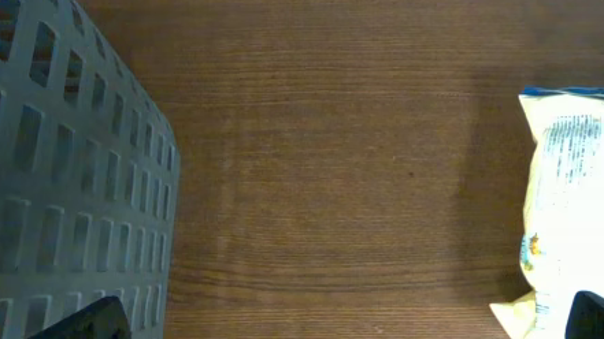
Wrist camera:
Query: Would you need to slide right to line up with the grey perforated basket at pixel (45, 155)?
Result: No
Query: What forward advance puts the fingertips level with the grey perforated basket at pixel (45, 155) (cm)? Leave out the unit.
Result: 9.4
